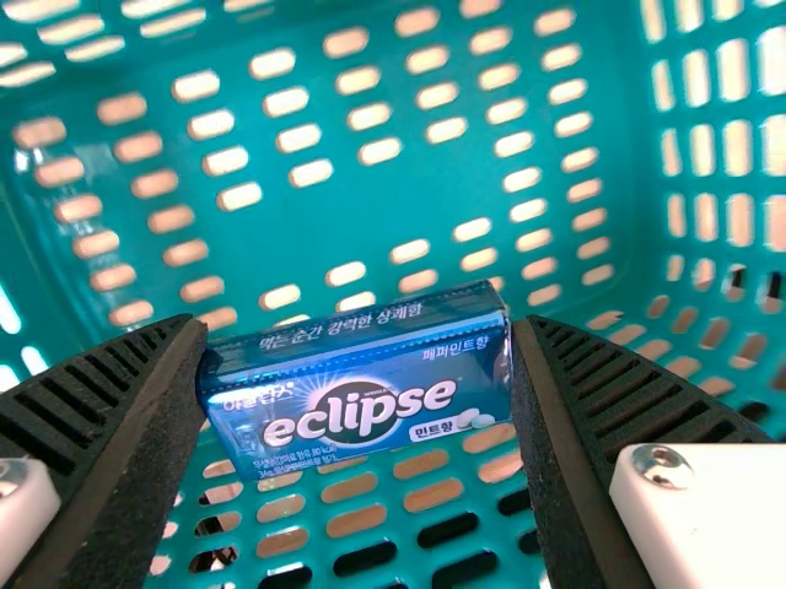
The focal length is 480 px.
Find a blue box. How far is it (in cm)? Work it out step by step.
Position in the image: (381, 377)
Opposite edges: (343, 313), (375, 451)
Apparent size = sqrt((375 - 343)^2 + (451 - 313)^2) = 142 px
Actual size ≈ 3.6 cm
Distance = focal length * actual size / apparent size = 480 * 3.6 / 142 = 12.2 cm
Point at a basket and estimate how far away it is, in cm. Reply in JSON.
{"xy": [243, 165], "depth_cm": 20.6}
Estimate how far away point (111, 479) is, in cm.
7.3
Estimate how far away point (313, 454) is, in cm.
11.9
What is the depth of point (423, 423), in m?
0.120
